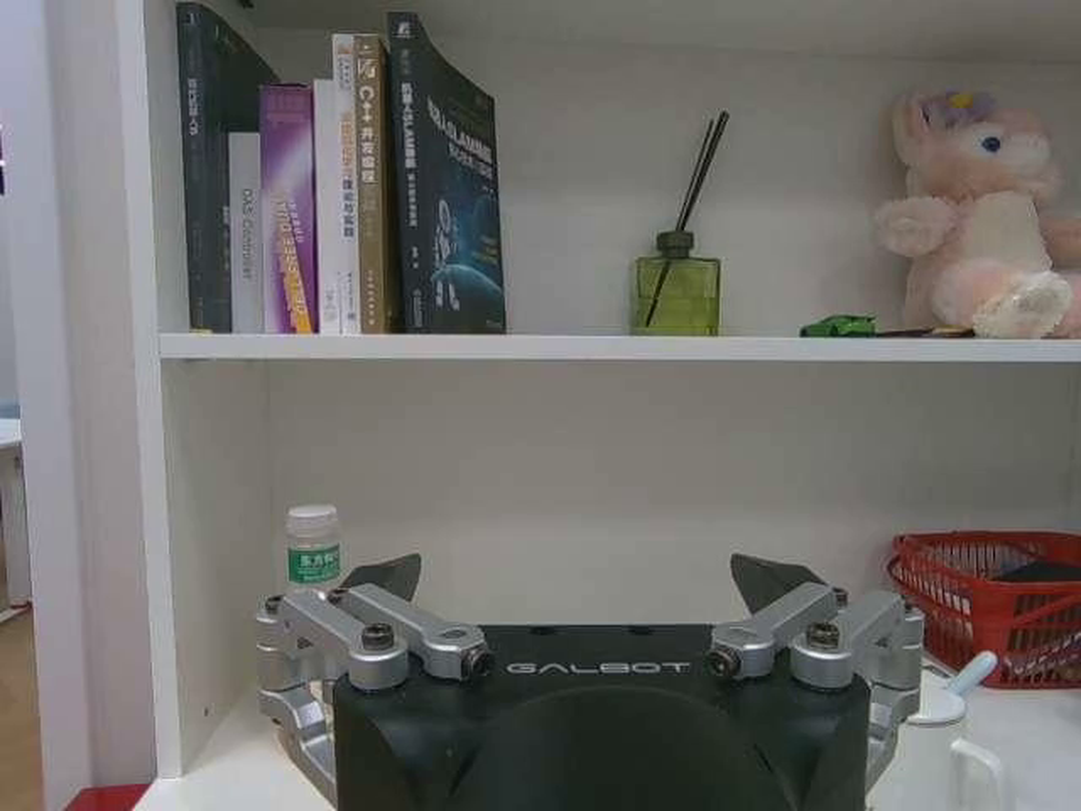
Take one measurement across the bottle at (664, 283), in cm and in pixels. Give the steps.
Real span ≈ 9.5 cm
Opposite edges: (632, 283), (720, 283)
Span in pixels = 720 - 632 = 88 px
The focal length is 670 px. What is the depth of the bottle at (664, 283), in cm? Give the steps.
Depth = focal length · real span / span in pixels = 670 · 9.5 / 88 = 72.3 cm
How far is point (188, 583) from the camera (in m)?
0.531
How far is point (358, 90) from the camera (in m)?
0.522
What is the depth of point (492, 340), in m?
0.503
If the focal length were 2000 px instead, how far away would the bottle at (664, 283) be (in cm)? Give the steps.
Depth = focal length · real span / span in pixels = 2000 · 9.5 / 88 = 215.9 cm
